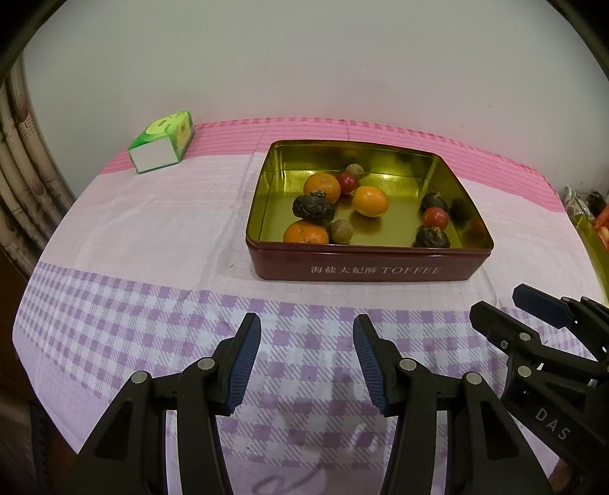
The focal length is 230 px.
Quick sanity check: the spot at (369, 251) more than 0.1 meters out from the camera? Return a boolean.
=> True
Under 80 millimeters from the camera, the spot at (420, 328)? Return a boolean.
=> False
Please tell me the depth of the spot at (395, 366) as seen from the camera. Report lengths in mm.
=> Around 76 millimeters.
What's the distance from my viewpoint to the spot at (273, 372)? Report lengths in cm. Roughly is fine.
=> Roughly 16 centimeters.
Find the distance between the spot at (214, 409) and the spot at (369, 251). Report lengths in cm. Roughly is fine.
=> I get 15 centimeters.
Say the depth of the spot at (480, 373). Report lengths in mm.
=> It's 152 millimeters away.
